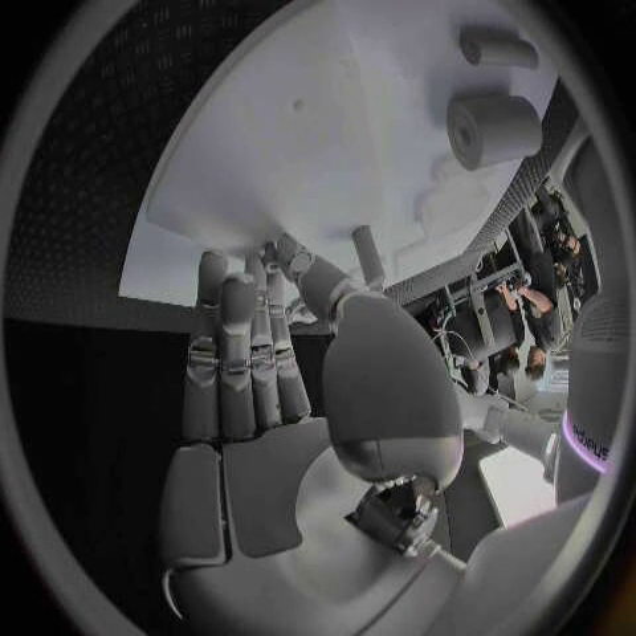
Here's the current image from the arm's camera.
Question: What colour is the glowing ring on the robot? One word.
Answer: Purple

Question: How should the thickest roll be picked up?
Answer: Grip it gently around its curved sides so it isn't crushed or sent rolling.

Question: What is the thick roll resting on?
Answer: The table's pale surface

Question: Would the peg @ (370, 253) be farther from the viewpoint than pixel (186, 196)? Reply YES or NO.
Answer: YES

